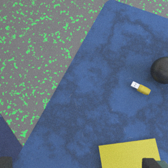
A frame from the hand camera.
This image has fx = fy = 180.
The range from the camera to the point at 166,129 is 282 mm.
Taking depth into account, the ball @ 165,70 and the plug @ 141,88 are 47 mm apart.
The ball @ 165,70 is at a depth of 263 mm.
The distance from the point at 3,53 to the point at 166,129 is 325 mm.
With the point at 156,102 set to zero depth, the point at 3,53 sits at 56 mm.
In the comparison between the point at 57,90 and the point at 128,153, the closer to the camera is the point at 128,153.
